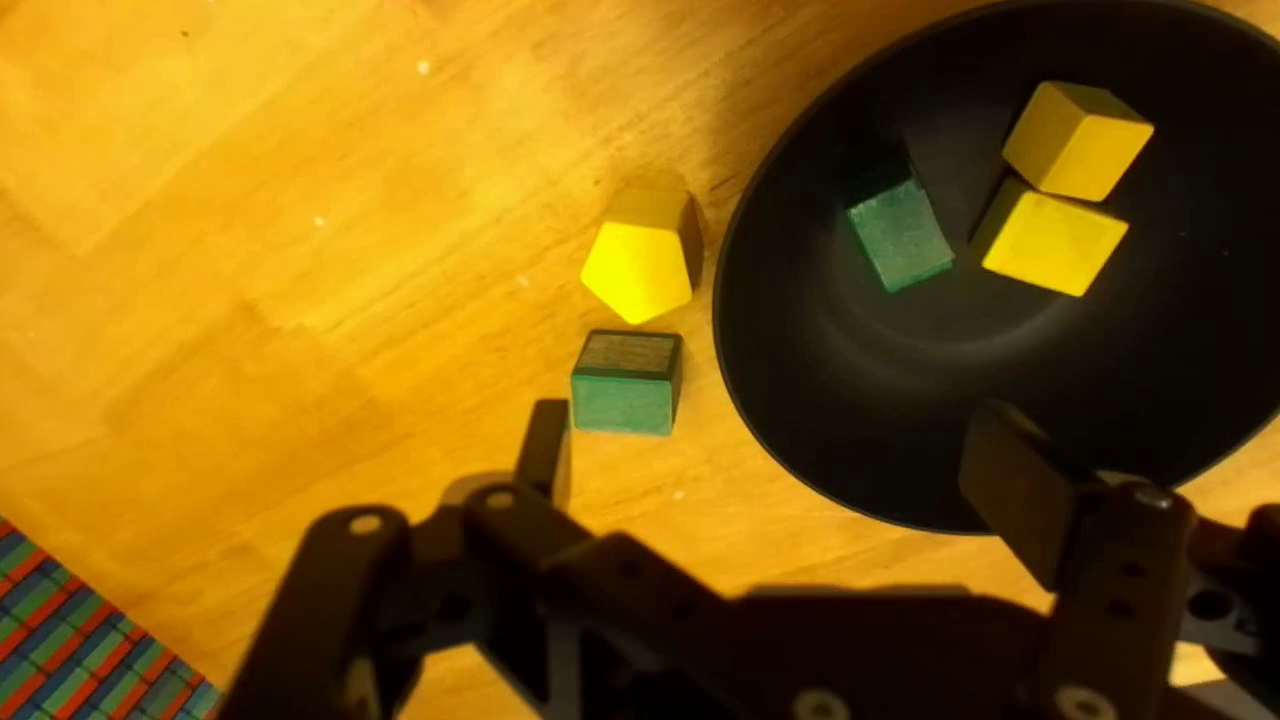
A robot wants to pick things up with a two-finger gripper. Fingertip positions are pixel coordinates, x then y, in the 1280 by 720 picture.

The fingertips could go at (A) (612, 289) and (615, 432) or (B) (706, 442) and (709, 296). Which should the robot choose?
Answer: A

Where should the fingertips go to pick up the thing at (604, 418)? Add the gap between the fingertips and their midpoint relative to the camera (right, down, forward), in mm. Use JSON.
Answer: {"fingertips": [[549, 340], [718, 384]], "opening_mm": 73, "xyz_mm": [-4, -1, 309]}

